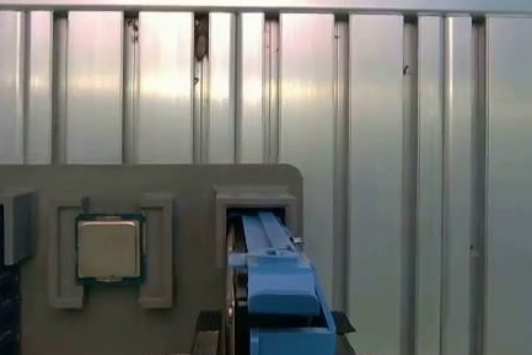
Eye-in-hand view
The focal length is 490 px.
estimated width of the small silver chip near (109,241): 3.3 centimetres
